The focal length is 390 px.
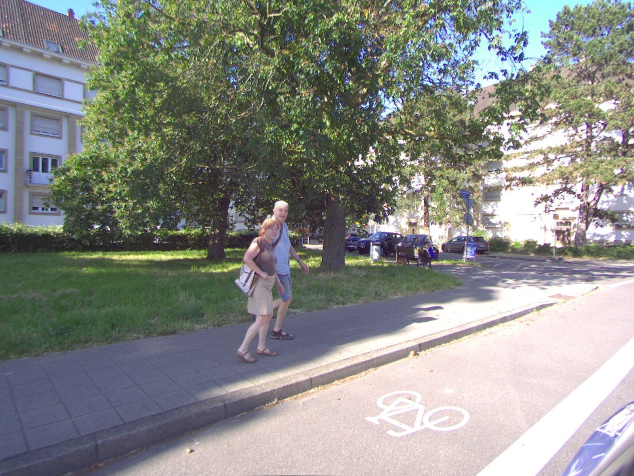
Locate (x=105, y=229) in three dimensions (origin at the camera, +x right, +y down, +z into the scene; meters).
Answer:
(-6.78, -0.28, 12.20)

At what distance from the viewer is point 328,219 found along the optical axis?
1270 centimetres

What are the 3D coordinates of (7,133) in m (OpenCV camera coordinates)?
(-24.09, -7.87, 29.17)

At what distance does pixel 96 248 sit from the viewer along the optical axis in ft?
62.9

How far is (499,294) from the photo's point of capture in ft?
30.9

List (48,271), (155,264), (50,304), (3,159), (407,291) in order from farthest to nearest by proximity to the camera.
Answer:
(3,159) > (155,264) > (48,271) > (407,291) > (50,304)

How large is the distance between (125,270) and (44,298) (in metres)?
4.95

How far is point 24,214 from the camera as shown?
3014 centimetres

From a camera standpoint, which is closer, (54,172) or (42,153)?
(54,172)

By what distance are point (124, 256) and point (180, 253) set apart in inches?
119

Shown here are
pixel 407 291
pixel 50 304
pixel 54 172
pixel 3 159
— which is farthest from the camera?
pixel 3 159

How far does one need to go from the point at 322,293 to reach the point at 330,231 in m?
4.52

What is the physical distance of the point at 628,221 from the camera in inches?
1540

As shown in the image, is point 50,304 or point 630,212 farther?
point 630,212

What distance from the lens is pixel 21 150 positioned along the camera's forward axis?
29459mm

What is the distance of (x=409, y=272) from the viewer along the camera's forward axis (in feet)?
40.3

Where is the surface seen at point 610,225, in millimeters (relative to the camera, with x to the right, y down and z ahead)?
(28357, -1206, 39986)

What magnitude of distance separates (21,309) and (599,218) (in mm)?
40350

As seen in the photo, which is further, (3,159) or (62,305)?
(3,159)

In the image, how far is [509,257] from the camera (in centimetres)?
2793

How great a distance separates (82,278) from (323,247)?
6.93 meters

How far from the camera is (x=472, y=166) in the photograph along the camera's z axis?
42671 millimetres

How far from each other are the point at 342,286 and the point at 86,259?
10992 mm
